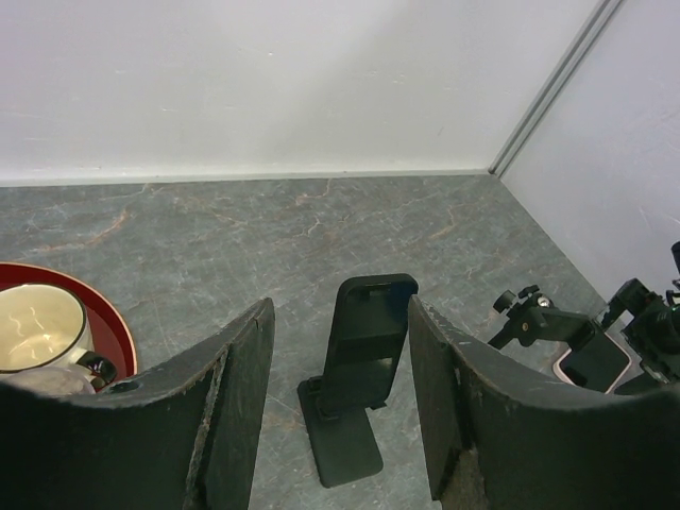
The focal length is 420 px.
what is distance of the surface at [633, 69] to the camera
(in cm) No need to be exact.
Somewhere near 71 centimeters.
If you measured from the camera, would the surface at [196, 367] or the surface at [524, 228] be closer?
The surface at [196, 367] is nearer the lens.
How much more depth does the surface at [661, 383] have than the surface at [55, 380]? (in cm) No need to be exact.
Looks like 18 centimeters.
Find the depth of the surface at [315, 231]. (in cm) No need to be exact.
The camera is 66 centimeters from the surface at [315, 231].
